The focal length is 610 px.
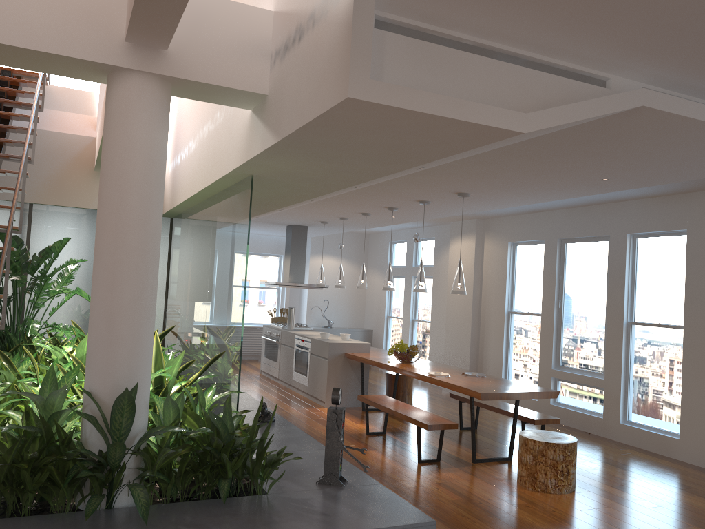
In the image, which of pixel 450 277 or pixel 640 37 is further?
pixel 450 277

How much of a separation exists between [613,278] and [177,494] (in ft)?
18.1

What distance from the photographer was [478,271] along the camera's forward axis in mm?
9297

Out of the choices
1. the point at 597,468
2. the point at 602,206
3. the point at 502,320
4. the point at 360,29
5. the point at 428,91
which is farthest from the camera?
the point at 502,320

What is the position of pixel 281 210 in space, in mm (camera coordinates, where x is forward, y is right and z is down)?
(7418, -857, -657)

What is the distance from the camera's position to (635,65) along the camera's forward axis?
301cm

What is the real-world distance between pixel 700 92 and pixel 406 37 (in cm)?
181

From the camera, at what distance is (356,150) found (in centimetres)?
328

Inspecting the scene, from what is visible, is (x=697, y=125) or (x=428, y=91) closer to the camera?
(x=428, y=91)

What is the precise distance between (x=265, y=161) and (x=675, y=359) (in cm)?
496

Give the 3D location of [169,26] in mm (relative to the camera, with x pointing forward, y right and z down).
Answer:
(2874, -864, -1120)

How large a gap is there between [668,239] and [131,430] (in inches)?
228

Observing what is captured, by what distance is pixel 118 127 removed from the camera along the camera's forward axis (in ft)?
10.2

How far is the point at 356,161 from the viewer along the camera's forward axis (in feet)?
11.7

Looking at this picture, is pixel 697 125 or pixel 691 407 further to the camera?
pixel 691 407

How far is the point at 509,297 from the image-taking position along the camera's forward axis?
345 inches

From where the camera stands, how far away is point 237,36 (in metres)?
3.33

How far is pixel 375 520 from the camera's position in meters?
3.07

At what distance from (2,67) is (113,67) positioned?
4.32 metres

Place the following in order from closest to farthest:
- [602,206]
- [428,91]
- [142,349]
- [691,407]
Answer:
[428,91] < [142,349] < [691,407] < [602,206]

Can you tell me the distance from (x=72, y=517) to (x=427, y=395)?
22.4ft

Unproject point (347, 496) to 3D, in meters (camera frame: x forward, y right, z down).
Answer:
(3.40, -0.03, 1.29)

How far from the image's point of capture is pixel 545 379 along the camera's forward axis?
26.0 ft
